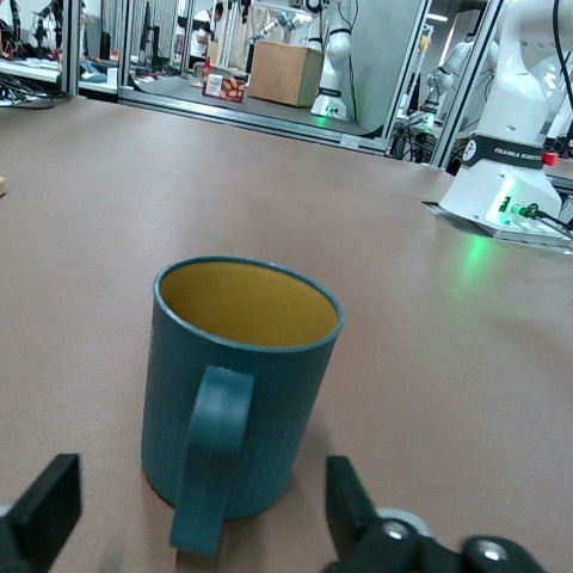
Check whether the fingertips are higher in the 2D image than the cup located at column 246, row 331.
no

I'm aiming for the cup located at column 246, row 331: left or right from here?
right

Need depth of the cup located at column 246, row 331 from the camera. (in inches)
approximately 9.6 inches

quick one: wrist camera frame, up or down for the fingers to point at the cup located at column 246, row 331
up

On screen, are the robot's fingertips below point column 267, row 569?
no

